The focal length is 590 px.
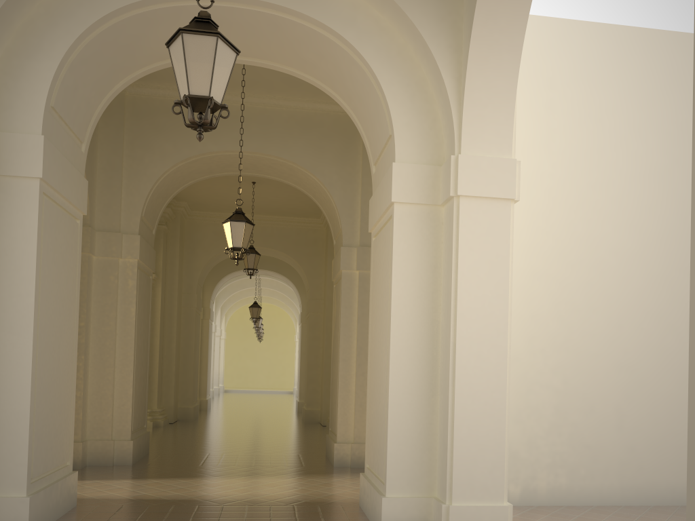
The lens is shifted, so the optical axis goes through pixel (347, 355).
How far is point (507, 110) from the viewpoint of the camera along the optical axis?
241 inches

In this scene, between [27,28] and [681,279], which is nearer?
[27,28]

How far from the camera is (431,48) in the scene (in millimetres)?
6109

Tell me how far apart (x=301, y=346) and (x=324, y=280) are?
5.12 meters

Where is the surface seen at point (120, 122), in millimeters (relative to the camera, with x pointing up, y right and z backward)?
(4032, -3929, -10287)

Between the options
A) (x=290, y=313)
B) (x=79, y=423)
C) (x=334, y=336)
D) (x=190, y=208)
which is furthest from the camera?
(x=290, y=313)

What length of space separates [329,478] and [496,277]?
4.78 meters

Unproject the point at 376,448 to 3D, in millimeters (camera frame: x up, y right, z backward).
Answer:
(-1086, 338, -6955)

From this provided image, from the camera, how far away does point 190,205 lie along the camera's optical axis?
1799 centimetres

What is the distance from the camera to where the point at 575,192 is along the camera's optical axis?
818 centimetres

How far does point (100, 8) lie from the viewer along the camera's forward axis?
19.8 feet

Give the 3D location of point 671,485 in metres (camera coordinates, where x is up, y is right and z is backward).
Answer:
(-1.81, 4.51, -8.28)

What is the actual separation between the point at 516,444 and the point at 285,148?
660cm

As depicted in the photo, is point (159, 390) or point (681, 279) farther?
point (159, 390)

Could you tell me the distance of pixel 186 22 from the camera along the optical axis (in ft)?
21.8

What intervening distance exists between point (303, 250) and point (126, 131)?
364 inches

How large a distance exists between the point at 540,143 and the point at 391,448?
4800 mm

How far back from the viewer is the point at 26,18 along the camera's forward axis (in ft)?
19.5

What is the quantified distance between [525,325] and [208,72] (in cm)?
549

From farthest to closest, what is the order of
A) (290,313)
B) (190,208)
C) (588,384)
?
(290,313)
(190,208)
(588,384)

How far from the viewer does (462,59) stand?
614 cm

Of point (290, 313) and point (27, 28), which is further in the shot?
point (290, 313)

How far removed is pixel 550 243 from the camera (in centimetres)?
811
